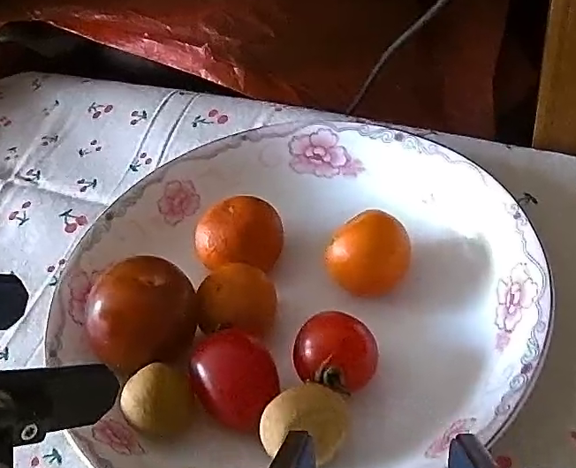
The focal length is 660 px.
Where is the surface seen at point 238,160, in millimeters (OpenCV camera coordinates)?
(-22, -33, 295)

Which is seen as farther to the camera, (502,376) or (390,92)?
(390,92)

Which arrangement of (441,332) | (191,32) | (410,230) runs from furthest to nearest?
(191,32)
(410,230)
(441,332)

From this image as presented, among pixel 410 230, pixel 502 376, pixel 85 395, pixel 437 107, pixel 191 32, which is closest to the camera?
pixel 85 395

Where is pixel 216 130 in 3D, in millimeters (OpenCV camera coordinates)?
(-37, -53, 335)

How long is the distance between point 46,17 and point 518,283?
0.337 m

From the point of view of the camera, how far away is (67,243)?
1.014 ft

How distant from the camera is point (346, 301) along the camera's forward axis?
0.251 meters

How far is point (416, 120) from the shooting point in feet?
1.278

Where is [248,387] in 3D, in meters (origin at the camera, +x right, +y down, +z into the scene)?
(-0.013, 0.049, 0.209)

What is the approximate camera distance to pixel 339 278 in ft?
0.812

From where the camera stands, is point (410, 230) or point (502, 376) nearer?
point (502, 376)

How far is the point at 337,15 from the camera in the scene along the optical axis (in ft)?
1.230

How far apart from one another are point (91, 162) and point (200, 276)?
121 mm

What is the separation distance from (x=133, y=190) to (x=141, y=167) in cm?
6.1

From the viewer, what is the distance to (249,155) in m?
0.295

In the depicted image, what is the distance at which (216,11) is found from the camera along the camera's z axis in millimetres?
359

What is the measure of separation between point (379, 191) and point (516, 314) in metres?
0.092

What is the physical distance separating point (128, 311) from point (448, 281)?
0.120 m

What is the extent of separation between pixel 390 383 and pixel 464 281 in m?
0.051

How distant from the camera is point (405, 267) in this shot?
9.53 inches

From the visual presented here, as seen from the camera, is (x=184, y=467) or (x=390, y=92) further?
(x=390, y=92)

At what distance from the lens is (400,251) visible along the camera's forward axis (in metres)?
0.241
